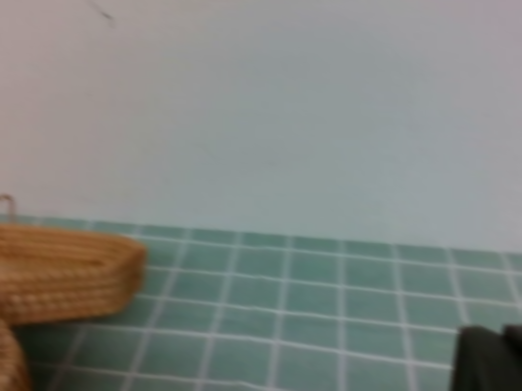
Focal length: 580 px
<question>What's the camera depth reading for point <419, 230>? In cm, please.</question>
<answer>52.6</answer>
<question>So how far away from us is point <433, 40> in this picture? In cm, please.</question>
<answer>43.4</answer>
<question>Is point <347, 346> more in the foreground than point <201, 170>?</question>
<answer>yes</answer>
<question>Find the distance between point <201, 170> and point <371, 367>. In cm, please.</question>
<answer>22.4</answer>
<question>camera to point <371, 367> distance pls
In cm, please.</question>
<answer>40.2</answer>
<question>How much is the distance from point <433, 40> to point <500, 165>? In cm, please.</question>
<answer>12.6</answer>
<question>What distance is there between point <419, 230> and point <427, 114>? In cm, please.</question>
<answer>11.4</answer>
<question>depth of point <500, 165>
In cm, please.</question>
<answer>48.5</answer>
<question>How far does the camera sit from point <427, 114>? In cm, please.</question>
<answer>46.6</answer>
